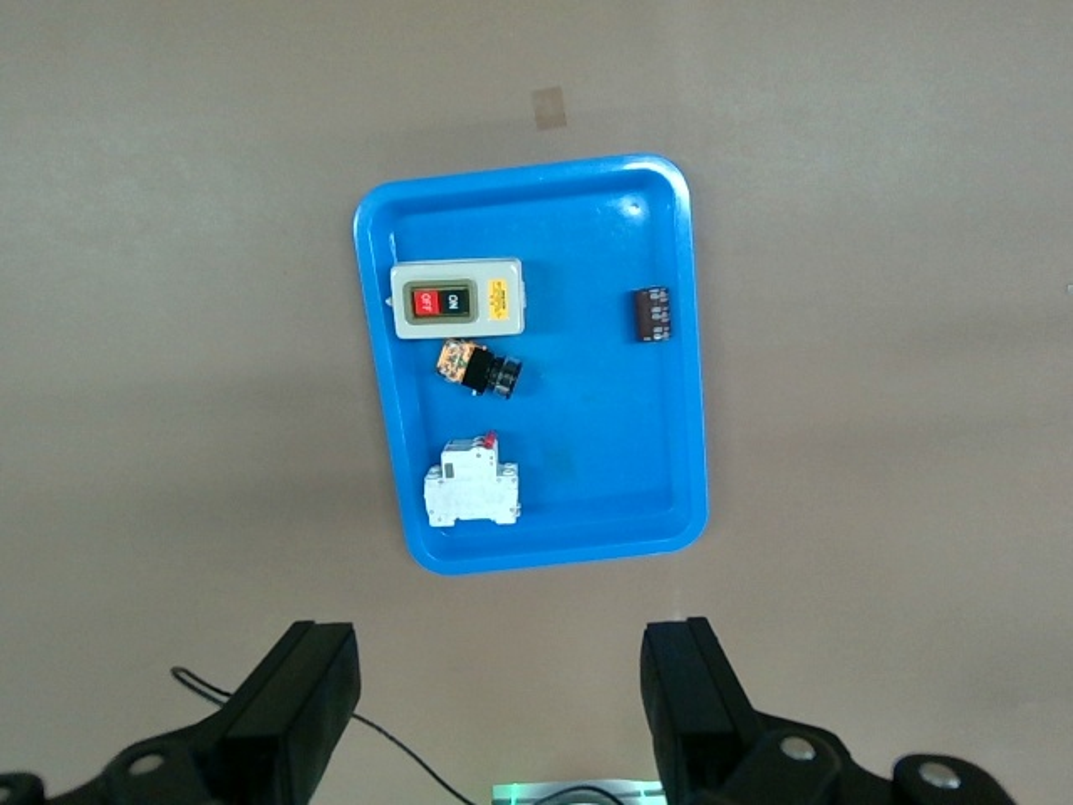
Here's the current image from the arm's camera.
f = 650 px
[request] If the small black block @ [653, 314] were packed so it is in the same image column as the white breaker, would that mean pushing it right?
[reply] no
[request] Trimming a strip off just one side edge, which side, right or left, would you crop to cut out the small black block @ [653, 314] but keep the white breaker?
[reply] right
